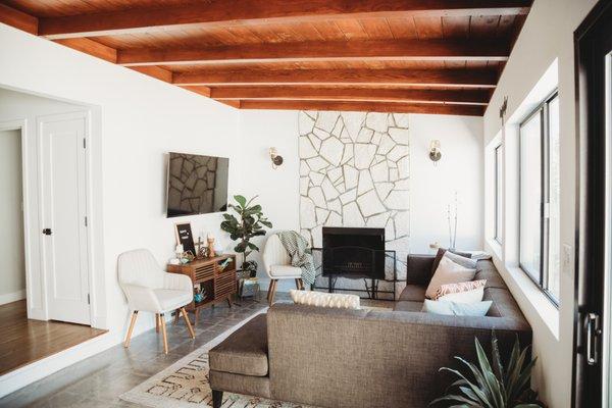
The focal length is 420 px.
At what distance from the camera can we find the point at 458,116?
18.6 ft

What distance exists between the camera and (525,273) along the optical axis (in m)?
3.31

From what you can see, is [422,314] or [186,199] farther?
[186,199]

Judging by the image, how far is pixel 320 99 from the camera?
17.3ft

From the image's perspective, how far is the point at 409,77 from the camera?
422 cm

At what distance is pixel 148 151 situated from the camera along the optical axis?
15.0ft

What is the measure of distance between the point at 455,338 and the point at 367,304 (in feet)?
10.5

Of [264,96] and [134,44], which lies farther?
[264,96]

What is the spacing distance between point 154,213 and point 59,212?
91cm

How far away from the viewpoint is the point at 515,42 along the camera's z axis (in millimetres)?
2922

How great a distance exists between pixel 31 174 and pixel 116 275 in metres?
1.40

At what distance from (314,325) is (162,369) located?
5.59 ft

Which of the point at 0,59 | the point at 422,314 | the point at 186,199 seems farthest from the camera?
the point at 186,199

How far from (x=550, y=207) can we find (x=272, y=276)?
3.54 metres

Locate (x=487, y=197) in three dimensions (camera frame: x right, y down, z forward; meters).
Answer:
(2.33, -0.09, 5.39)

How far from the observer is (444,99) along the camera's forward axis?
15.9 feet

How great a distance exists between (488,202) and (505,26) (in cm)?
285

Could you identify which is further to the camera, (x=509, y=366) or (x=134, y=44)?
(x=134, y=44)

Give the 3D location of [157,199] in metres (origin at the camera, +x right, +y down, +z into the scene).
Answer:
(-1.66, -0.05, 4.69)

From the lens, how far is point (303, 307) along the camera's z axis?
8.80 feet

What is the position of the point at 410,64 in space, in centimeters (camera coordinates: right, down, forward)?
(102, -135, 408)

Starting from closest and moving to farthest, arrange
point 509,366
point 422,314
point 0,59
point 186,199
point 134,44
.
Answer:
1. point 509,366
2. point 422,314
3. point 0,59
4. point 134,44
5. point 186,199

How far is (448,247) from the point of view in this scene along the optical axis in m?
5.73
